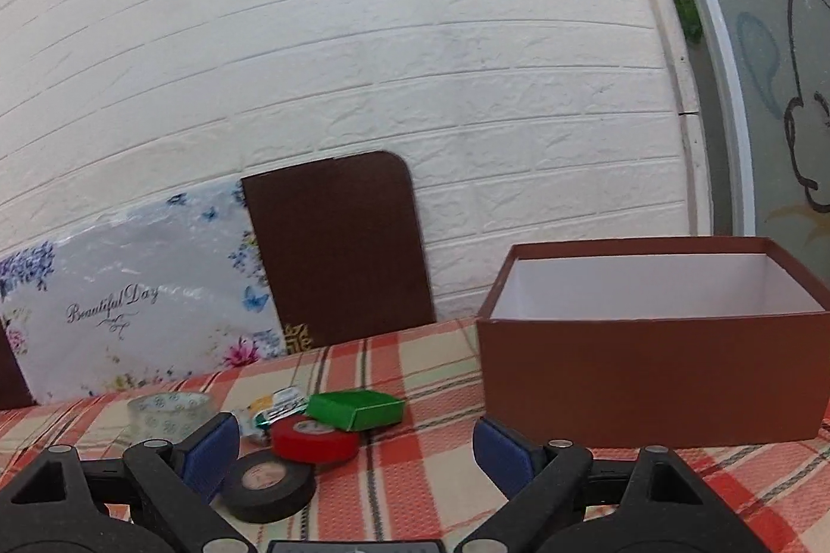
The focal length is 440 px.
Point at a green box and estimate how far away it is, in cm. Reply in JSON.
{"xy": [348, 409], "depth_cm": 32.8}
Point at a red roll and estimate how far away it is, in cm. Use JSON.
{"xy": [302, 439], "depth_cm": 30.4}
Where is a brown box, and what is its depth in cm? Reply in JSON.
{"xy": [679, 342], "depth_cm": 19.9}
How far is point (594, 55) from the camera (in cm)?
47.8
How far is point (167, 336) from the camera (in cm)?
55.0
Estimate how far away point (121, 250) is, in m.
0.520
